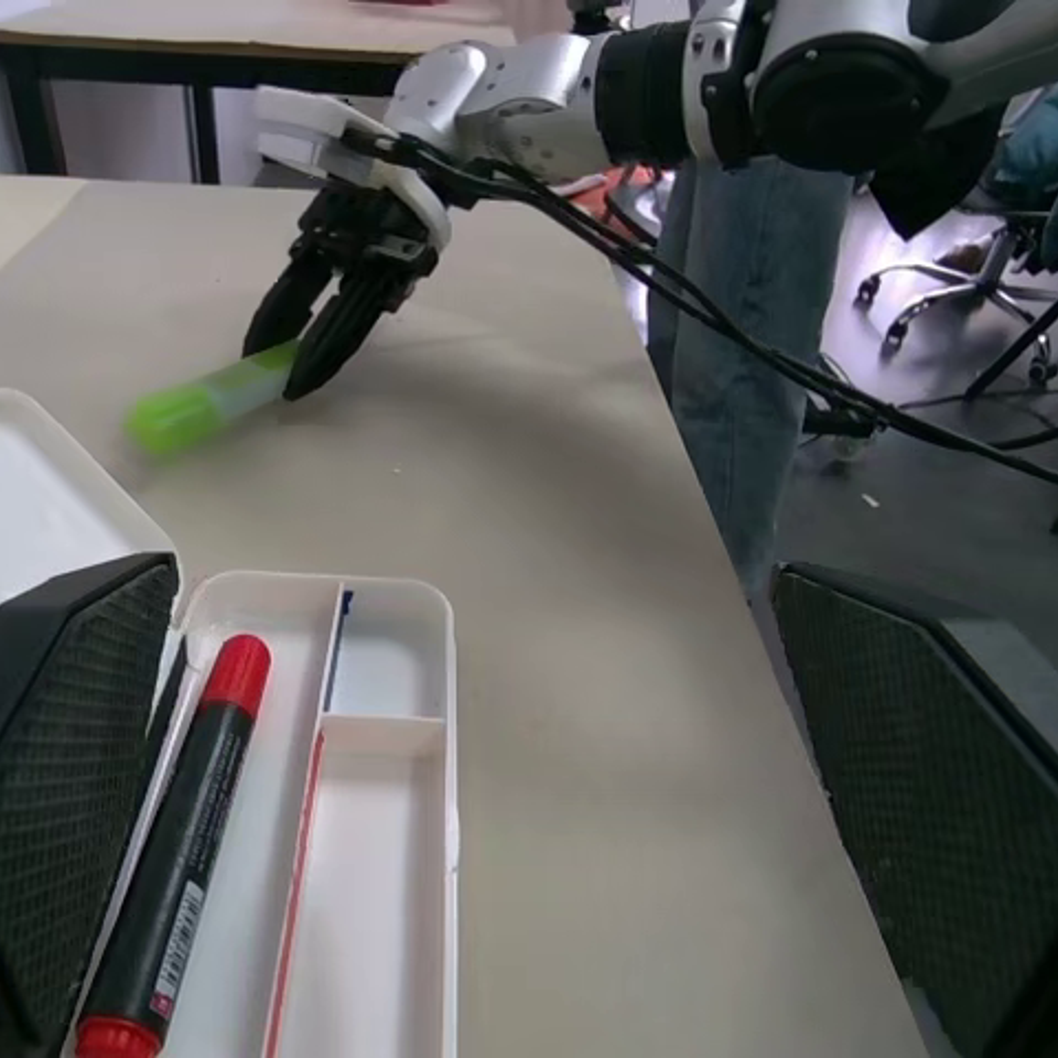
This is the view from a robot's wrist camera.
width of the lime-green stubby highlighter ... 2.4 cm
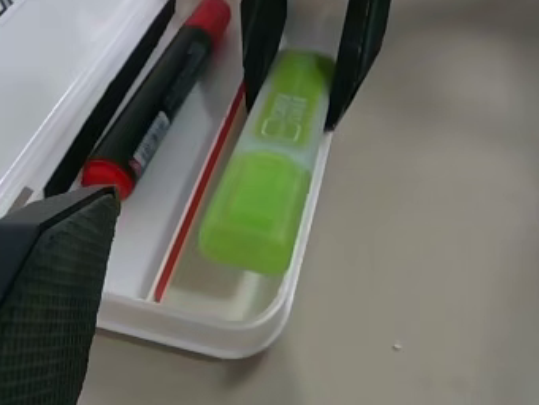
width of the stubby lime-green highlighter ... 2.7 cm
